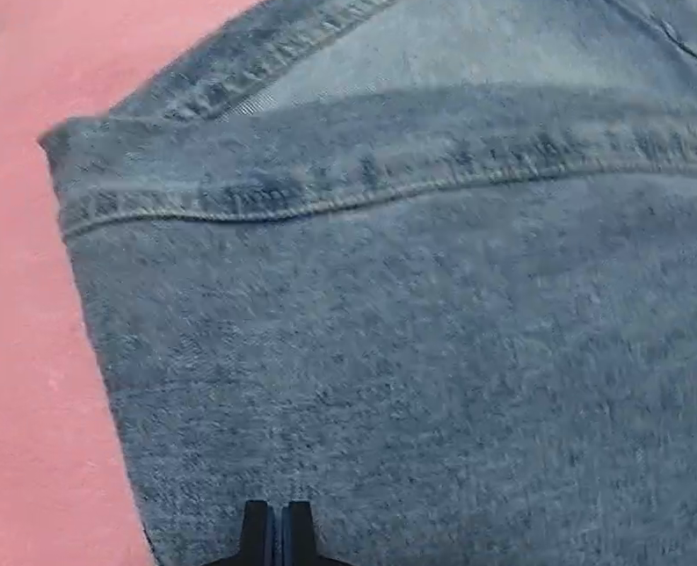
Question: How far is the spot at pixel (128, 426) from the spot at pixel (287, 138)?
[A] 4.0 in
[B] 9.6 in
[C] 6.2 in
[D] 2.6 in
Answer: A

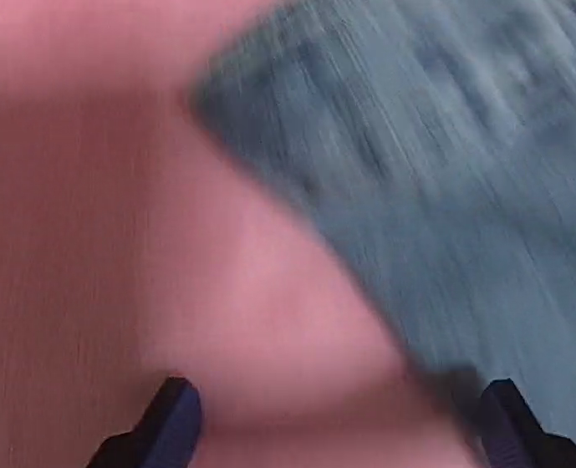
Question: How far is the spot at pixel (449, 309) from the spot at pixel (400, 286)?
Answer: 0.6 in.

